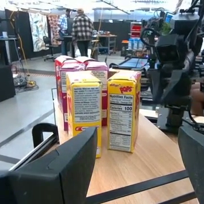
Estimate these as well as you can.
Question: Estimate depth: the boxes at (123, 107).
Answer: About 27.2 cm from the camera.

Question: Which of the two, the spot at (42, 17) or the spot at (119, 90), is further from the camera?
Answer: The more distant is the spot at (42, 17).

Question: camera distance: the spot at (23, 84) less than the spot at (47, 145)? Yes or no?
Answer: no

